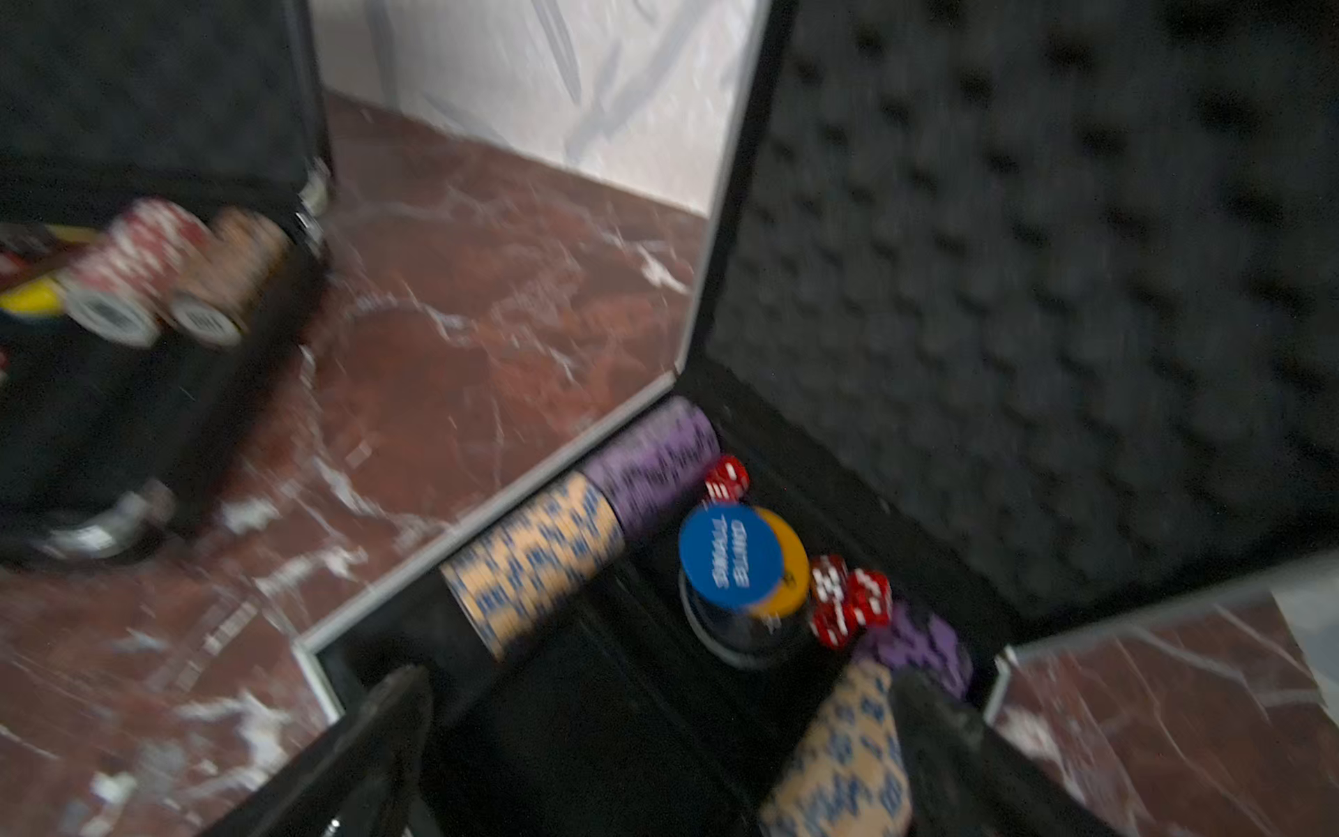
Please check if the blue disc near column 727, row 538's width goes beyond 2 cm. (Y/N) Y.
